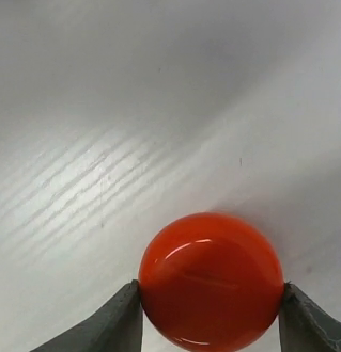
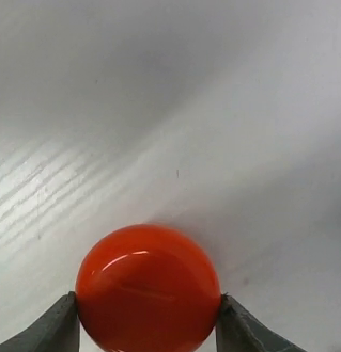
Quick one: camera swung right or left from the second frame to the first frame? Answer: left
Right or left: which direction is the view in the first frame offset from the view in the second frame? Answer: left
